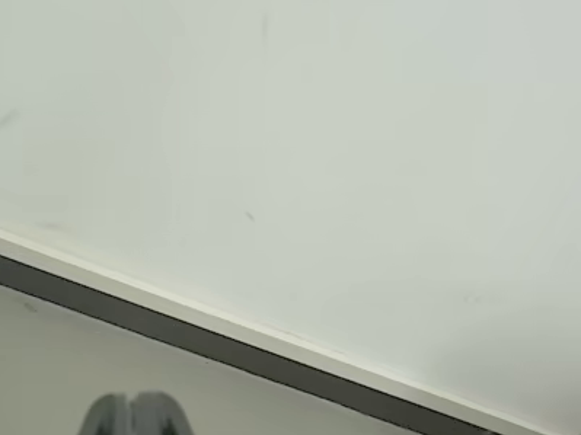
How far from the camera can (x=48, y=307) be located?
810mm

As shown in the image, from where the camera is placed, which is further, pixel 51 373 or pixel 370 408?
pixel 370 408

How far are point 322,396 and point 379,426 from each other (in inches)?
3.38

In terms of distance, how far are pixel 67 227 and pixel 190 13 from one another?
259 millimetres

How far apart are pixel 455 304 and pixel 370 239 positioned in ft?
0.462

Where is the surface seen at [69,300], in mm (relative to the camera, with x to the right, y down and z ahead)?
(-258, 94, 818)

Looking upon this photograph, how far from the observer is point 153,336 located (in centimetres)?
85.6

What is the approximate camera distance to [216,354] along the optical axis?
0.877 meters

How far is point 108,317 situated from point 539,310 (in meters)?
0.503

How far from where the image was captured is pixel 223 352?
2.874ft

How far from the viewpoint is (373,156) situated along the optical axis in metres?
0.787

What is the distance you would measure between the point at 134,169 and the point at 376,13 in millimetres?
269

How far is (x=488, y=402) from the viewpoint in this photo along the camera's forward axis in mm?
969

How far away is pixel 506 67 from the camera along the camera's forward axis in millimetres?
760

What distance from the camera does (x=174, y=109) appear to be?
2.410 feet

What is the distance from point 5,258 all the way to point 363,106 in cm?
41.5

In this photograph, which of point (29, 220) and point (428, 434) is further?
point (428, 434)

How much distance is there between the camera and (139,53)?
705 millimetres

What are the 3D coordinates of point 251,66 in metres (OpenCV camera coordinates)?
(-0.040, -0.142, 0.727)

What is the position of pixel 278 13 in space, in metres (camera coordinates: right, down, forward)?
(-0.014, -0.182, 0.708)

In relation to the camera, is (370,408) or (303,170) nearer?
(303,170)
